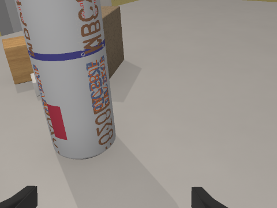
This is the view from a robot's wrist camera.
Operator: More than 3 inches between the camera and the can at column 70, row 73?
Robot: yes
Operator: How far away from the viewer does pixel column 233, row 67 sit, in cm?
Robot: 35.4 centimetres or so.
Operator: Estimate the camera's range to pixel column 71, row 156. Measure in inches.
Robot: Close to 8.1 inches.
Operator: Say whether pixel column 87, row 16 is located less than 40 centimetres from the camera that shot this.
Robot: yes
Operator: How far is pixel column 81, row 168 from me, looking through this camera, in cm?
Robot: It's about 20.3 centimetres away.
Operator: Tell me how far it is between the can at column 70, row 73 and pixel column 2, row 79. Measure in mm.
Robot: I'd say 234 millimetres.
